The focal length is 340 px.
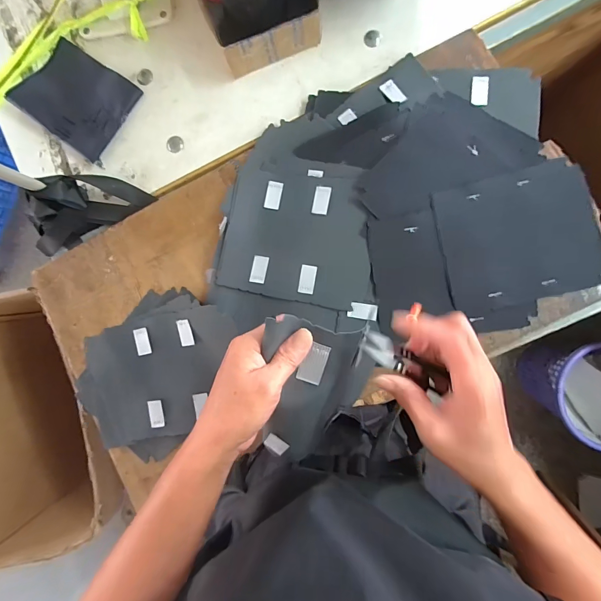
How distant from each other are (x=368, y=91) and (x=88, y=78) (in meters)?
0.411

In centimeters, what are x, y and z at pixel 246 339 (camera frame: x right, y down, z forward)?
(-4.1, 2.9, 25.5)

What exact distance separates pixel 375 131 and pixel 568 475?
144.7 centimetres

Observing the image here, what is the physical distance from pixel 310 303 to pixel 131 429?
12.23 inches

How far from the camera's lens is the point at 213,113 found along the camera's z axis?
0.484 m

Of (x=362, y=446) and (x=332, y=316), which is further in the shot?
(x=332, y=316)

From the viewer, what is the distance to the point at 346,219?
1.428 ft

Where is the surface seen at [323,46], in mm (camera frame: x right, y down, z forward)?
(33, -367, 473)

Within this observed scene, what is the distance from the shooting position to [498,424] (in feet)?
0.776

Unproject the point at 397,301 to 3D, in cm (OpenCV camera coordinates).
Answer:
(12.4, 0.1, 44.1)

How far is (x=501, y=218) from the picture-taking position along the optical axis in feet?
1.433

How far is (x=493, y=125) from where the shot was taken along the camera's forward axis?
1.467ft

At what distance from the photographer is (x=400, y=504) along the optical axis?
0.871 feet

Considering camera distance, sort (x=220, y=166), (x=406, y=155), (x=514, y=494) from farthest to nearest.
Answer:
(x=220, y=166)
(x=406, y=155)
(x=514, y=494)

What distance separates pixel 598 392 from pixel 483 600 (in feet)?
3.410

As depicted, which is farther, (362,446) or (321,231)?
(321,231)

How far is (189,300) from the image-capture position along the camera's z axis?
456 mm

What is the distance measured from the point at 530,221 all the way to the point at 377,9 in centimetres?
37.1

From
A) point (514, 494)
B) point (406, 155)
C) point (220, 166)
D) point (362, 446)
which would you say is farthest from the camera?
point (220, 166)

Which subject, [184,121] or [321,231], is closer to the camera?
[321,231]

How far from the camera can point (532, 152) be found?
44.4 cm

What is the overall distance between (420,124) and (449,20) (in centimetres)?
18.1

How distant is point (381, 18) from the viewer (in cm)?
47.3
